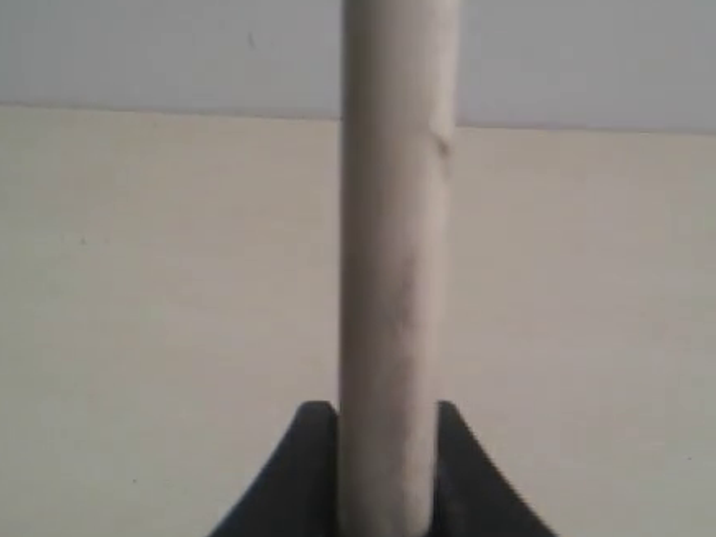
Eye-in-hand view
Question: how far between the spot at x=204, y=312 and the paint brush at x=394, y=204
(in metres)
Answer: 0.266 metres

Question: Estimate depth: the paint brush at x=394, y=204. (in metres)
Answer: 0.075 metres

Question: Determine the distance from the spot at x=86, y=440 to the spot at x=434, y=486. (in metres)
Answer: 0.221 metres

